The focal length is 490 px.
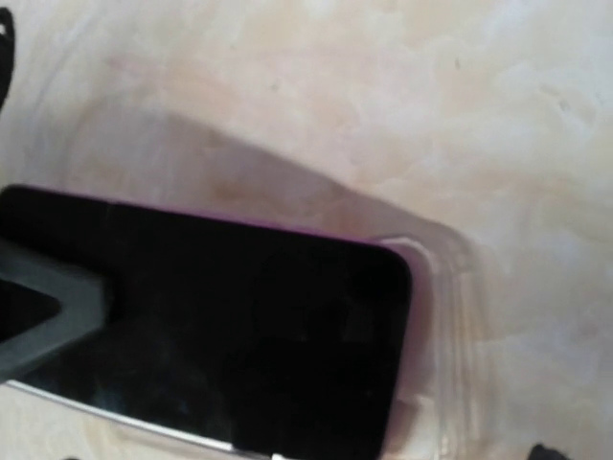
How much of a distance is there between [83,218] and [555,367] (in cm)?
14.5

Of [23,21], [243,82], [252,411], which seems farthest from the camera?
[23,21]

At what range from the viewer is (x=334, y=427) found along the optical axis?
0.13 meters

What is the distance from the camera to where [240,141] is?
196 mm

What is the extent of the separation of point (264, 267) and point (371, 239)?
0.124ft

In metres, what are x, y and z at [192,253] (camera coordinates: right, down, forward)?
(-0.032, 0.007, 0.142)

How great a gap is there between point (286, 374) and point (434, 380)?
0.04 m

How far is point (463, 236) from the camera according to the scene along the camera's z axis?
138mm

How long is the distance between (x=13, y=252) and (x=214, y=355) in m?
0.07

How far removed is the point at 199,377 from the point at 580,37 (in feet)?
0.49

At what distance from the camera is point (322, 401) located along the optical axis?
13.3 centimetres

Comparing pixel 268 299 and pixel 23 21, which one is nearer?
pixel 268 299

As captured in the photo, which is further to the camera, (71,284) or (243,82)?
(243,82)

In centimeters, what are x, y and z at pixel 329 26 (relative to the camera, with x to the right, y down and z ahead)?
(1.1, -7.8, 18.0)

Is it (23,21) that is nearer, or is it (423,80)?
(423,80)

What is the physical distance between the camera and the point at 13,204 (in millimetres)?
152

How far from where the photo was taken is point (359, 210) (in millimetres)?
159

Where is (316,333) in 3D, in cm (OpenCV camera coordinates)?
(0.4, 2.8, 13.4)

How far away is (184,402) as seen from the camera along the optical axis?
5.54 inches

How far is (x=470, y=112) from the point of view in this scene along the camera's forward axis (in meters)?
0.14

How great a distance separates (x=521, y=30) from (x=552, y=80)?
0.02 metres

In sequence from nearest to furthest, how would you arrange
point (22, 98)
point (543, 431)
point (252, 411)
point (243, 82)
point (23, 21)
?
point (543, 431), point (252, 411), point (243, 82), point (22, 98), point (23, 21)

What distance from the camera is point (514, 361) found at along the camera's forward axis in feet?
0.41
